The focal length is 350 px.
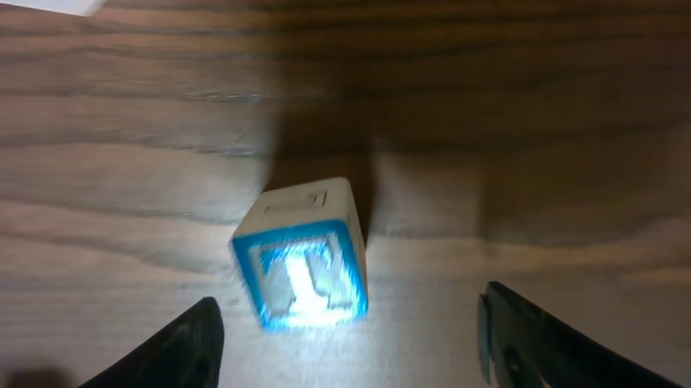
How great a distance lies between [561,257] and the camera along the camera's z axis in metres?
0.12

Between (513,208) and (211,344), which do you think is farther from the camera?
(513,208)

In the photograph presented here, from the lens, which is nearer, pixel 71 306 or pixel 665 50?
pixel 665 50

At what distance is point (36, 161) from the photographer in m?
0.11

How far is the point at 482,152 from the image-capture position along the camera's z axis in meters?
0.11

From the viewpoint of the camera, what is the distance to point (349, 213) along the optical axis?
9.0cm

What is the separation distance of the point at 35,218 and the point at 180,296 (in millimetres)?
56

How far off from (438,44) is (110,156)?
107 mm

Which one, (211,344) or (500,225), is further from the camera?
(500,225)

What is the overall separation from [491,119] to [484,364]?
96 millimetres

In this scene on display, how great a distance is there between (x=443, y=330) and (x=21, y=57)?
164mm

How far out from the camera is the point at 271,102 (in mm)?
104

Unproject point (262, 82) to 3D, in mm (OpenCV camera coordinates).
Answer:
(-23, -32, 102)

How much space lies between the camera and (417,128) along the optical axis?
0.10 meters

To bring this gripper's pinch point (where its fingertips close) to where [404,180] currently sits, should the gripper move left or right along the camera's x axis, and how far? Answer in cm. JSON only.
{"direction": "right", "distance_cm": 2.0}

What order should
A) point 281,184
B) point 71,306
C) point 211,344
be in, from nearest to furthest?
1. point 211,344
2. point 281,184
3. point 71,306

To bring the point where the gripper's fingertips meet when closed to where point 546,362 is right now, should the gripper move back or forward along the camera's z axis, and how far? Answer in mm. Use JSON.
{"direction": "back", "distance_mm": 28}

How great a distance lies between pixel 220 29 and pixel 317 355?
120 millimetres

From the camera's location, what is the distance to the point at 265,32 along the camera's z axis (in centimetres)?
9.7

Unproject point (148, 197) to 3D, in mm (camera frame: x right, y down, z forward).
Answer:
(-65, 2, 117)

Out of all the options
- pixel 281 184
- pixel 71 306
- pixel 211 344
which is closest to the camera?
pixel 211 344

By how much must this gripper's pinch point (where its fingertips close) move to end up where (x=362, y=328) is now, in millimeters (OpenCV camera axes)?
(8, 17, 38)

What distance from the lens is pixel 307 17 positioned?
96mm

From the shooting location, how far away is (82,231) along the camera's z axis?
122 mm

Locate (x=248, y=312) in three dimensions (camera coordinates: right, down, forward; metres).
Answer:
(-0.035, 0.045, 0.132)

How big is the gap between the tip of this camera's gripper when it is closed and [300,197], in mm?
36

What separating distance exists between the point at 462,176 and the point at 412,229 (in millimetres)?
24
